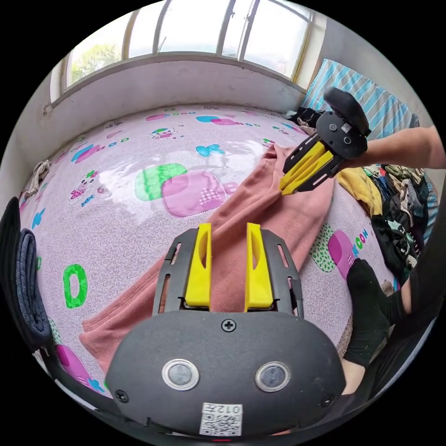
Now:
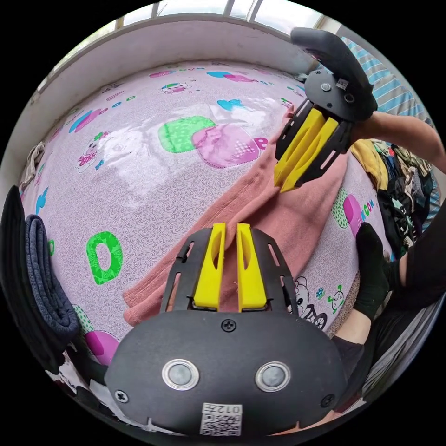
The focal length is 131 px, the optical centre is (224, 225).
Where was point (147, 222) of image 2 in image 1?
[109, 264]
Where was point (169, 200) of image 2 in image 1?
[129, 246]
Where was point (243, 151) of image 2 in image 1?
[208, 198]
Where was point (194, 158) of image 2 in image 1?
[159, 207]
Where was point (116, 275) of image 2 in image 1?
[81, 305]
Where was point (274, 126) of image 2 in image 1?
[248, 168]
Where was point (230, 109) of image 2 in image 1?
[206, 155]
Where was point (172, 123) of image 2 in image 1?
[149, 170]
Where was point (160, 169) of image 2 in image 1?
[128, 216]
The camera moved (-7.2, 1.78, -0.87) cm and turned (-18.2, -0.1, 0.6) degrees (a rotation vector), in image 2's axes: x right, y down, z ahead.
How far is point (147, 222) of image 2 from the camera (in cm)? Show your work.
In image 1: (109, 264)
Lens distortion: too large to triangulate
Depth by eye ≈ 18.3 cm
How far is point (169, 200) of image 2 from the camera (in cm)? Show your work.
In image 1: (129, 246)
Lens distortion: too large to triangulate
Depth by eye ≈ 19.6 cm
